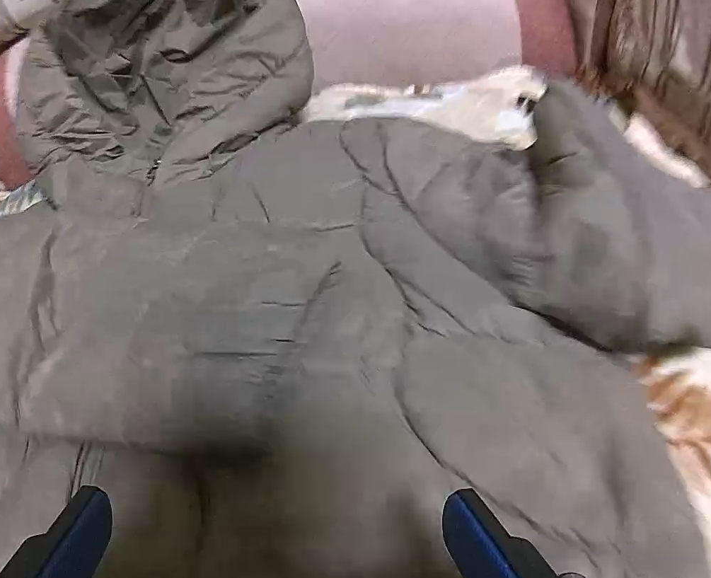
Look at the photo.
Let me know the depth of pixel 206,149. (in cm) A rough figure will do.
31 cm
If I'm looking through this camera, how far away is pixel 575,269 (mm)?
187 mm
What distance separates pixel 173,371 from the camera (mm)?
200 mm
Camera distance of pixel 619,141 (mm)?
213 mm
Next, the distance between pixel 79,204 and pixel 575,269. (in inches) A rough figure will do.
14 in
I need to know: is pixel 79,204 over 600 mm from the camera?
No
